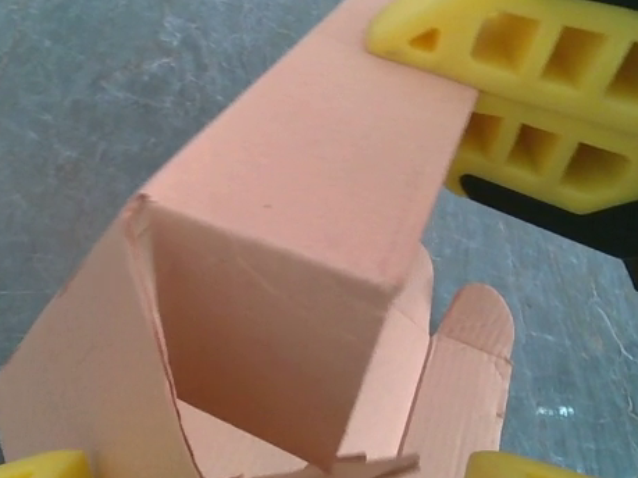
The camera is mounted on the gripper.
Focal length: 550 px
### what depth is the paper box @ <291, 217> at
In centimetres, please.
7.6 centimetres

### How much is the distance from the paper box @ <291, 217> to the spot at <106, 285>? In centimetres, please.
2.9 centimetres

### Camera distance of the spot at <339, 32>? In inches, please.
4.8 inches

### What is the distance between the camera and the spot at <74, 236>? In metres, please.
0.196 metres

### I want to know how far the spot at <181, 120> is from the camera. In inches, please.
10.2 inches

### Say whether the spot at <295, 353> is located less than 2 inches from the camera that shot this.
Nope

